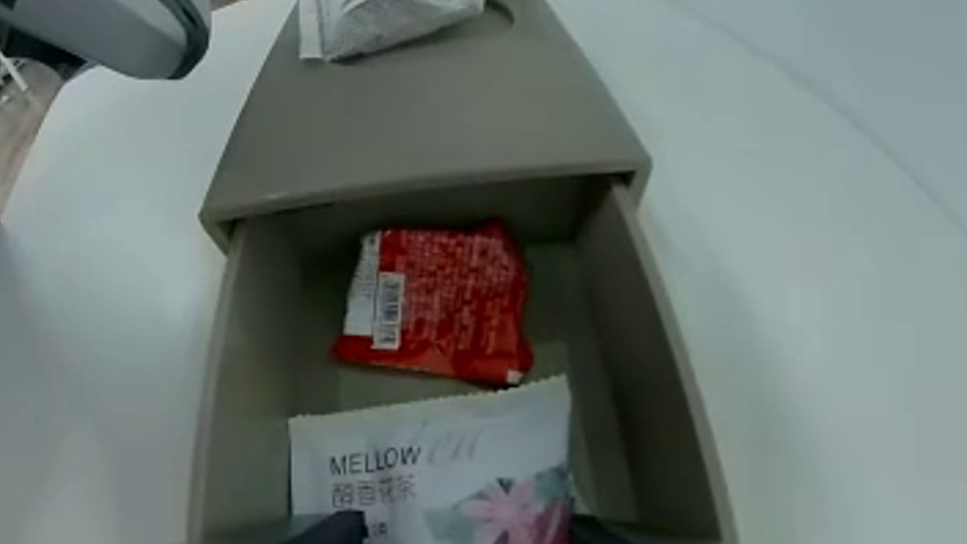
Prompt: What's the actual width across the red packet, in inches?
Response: 2.3 inches

